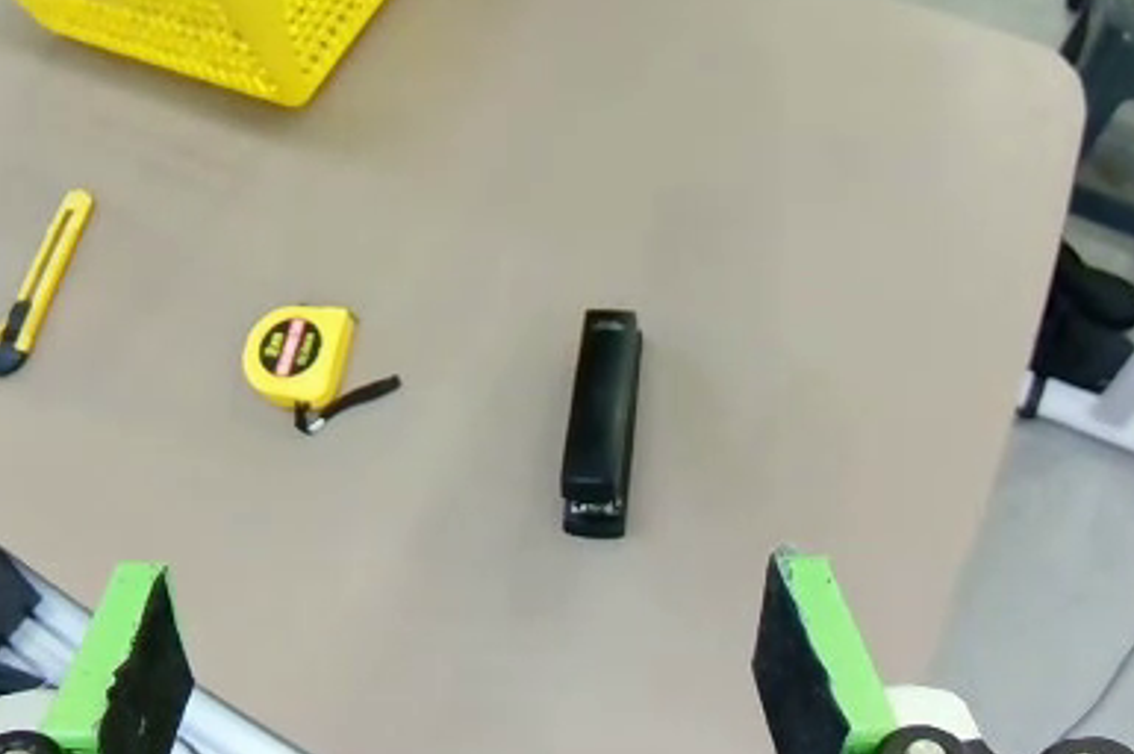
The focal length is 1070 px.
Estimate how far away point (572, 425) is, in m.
0.541
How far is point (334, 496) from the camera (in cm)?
58.2
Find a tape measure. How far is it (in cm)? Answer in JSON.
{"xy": [298, 346], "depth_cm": 61.5}
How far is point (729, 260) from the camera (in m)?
0.612
